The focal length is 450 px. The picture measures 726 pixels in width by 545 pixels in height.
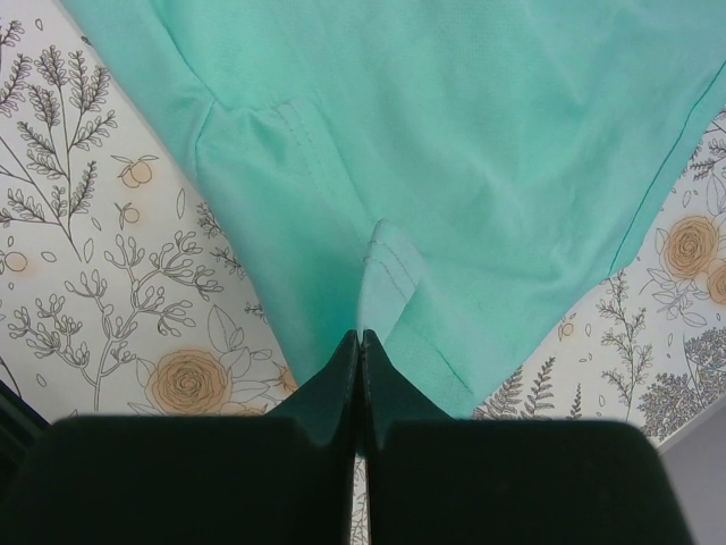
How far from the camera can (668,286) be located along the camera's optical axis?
0.275 metres

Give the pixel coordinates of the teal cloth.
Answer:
[386,256]

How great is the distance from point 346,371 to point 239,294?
0.137m

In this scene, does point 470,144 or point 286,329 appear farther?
point 470,144

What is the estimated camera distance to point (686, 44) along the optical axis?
9.47 inches

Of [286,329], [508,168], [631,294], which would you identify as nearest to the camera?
[286,329]

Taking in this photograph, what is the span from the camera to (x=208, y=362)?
0.229 m

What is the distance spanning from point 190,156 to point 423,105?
11.4cm

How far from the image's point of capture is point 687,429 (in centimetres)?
30.4

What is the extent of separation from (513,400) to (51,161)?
272mm

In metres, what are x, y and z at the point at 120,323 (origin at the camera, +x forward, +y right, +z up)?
(0.216, -0.118, -0.022)

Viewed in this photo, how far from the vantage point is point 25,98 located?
0.188m

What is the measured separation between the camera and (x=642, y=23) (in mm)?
233

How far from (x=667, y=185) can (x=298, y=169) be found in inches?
8.45

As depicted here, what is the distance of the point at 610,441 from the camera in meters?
0.032

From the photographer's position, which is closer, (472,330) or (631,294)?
(472,330)

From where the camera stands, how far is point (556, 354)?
27.0 centimetres

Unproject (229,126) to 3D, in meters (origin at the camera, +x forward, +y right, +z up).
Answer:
(0.199, -0.060, 0.067)
